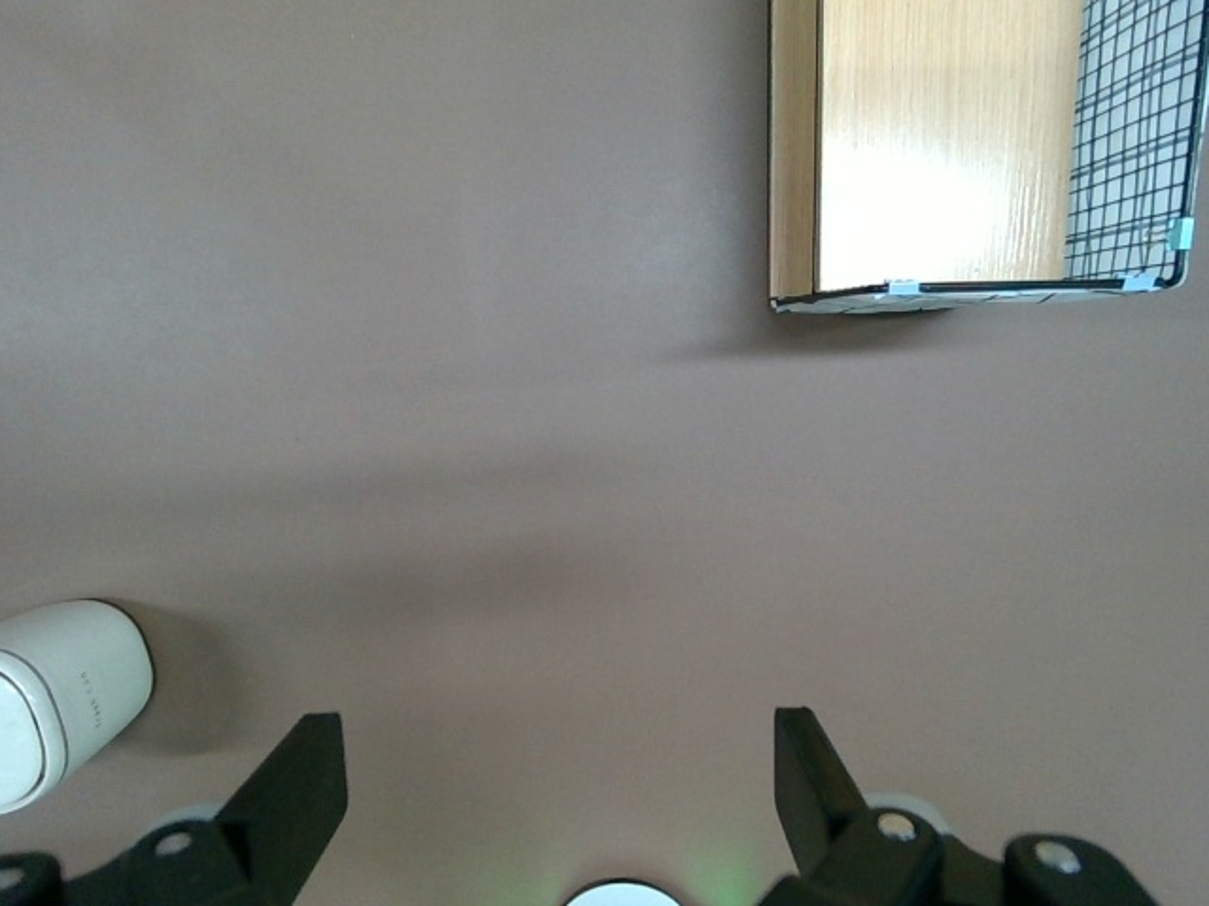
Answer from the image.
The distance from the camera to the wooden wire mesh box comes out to 44 cm.
